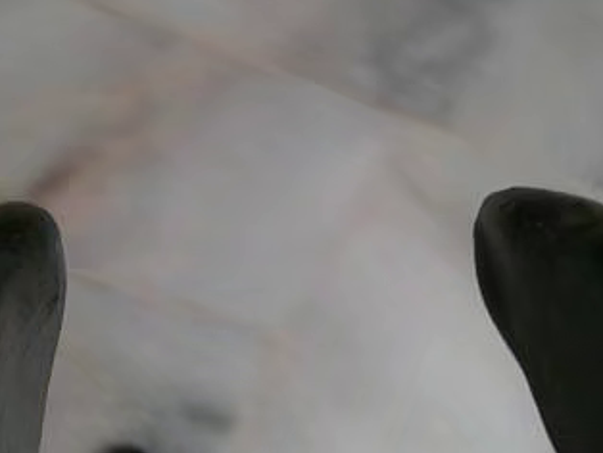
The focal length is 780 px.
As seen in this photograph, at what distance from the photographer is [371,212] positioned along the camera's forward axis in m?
0.736

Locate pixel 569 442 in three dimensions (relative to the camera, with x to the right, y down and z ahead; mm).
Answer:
(28, 23, 90)

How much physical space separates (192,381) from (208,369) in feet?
0.053

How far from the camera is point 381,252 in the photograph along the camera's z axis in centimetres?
72.4

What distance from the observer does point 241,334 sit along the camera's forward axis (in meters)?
0.683

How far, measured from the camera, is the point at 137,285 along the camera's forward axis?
0.683 metres

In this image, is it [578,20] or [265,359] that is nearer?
[265,359]

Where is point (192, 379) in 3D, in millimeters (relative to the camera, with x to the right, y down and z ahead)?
(-94, 129, 669)

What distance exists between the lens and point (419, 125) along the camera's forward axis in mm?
774

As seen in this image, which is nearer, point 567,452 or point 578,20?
point 567,452

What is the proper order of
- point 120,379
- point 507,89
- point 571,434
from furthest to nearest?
point 507,89 → point 120,379 → point 571,434

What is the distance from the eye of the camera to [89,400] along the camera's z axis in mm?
652

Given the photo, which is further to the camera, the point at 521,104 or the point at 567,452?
the point at 521,104

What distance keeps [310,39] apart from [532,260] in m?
0.711

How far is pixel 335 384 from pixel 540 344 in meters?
0.605

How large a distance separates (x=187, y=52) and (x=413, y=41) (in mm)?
225

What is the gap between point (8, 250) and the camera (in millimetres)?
79

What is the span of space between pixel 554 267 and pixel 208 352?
0.607 metres

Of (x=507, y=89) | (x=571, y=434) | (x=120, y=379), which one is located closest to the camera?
(x=571, y=434)

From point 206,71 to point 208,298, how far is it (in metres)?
0.227

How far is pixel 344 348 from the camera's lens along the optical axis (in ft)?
2.275

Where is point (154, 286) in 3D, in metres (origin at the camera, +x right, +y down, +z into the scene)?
(-0.130, 0.053, 0.684)

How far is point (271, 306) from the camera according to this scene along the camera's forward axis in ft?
2.275
